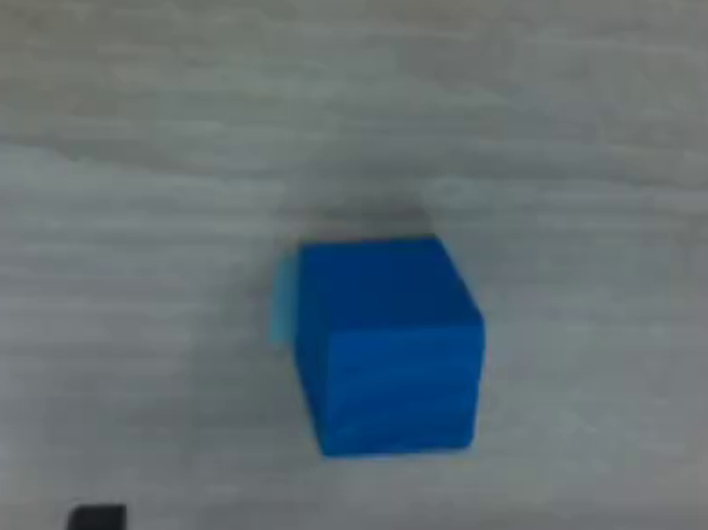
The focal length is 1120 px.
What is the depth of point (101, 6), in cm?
17.1
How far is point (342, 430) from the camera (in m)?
0.179
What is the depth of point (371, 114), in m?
0.184
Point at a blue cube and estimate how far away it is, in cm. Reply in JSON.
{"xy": [387, 342], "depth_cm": 17.3}
